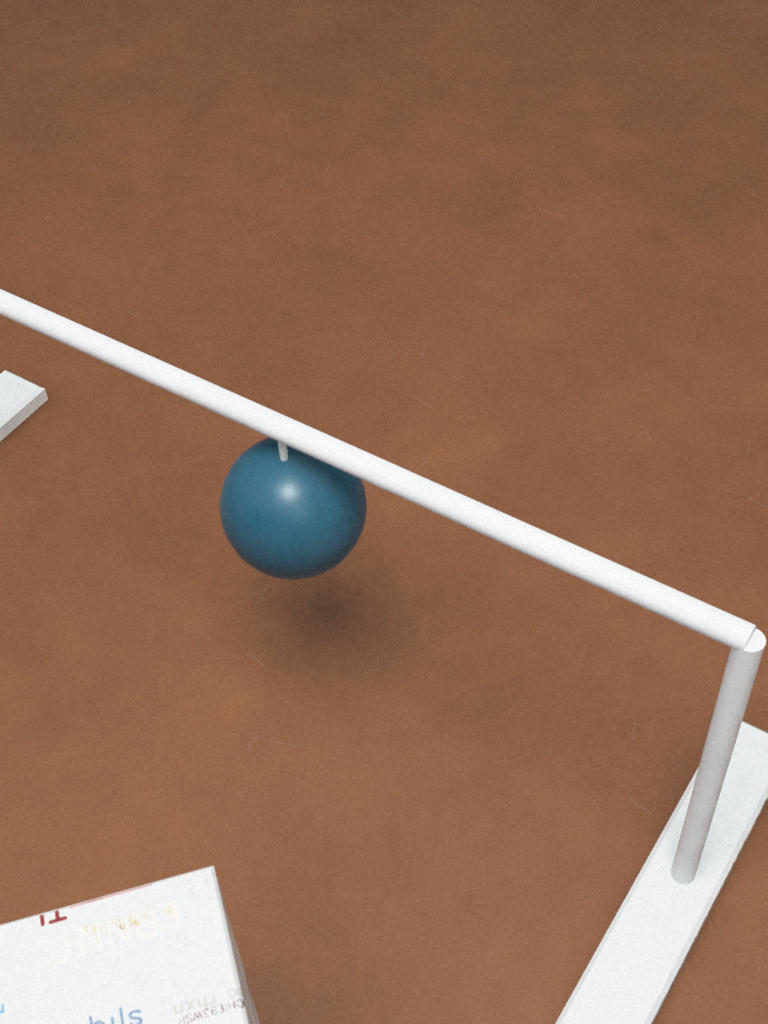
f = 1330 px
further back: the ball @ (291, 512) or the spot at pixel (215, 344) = The spot at pixel (215, 344).
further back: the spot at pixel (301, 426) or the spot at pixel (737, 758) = The spot at pixel (737, 758).
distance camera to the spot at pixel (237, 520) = 49.7 cm.
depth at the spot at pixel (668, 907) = 52.4 cm.
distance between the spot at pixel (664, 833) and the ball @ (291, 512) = 20.7 cm.
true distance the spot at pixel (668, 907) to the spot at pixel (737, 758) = 7.6 cm.
